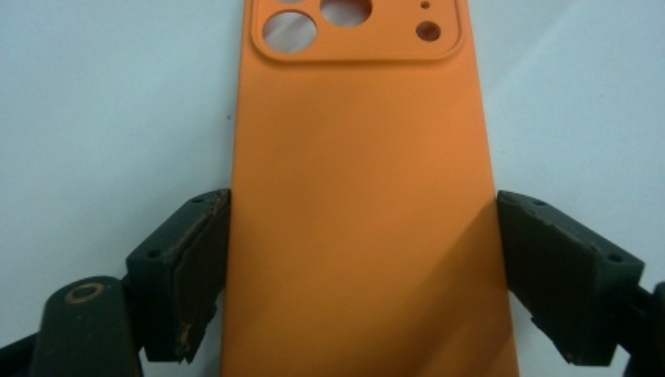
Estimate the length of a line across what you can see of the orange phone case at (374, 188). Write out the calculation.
Physical size ~ 6.7 cm
Edge pixels: (232, 188), (493, 188)
Apparent size = 493 - 232 = 261 px
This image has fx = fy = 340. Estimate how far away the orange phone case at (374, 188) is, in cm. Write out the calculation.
Depth = focal length * physical size / apparent size = 340 * 6.7 / 261 = 8.7 cm
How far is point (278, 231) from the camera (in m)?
0.084
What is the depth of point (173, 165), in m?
0.112
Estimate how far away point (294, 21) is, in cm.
12.0
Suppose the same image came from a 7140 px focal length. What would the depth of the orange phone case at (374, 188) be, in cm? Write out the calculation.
Depth = focal length * physical size / apparent size = 7140 * 6.7 / 261 = 183.3 cm
